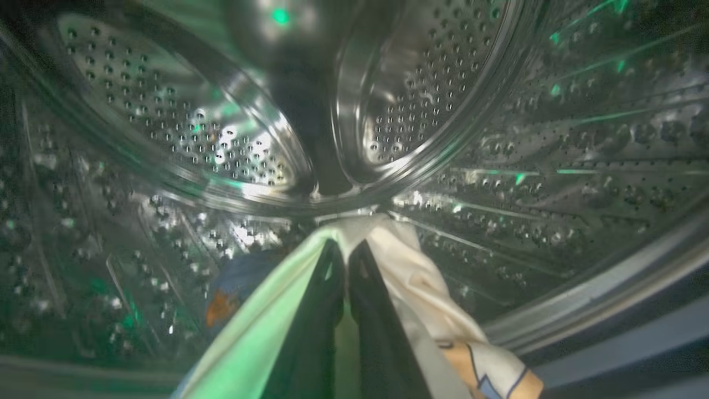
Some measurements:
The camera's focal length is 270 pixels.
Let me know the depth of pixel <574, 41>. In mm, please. 259 millimeters
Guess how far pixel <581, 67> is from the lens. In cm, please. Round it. 26 centimeters
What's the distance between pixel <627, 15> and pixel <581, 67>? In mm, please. 52 millimeters
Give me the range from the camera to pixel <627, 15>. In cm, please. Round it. 22 centimeters
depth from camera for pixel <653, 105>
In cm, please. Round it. 20 centimeters
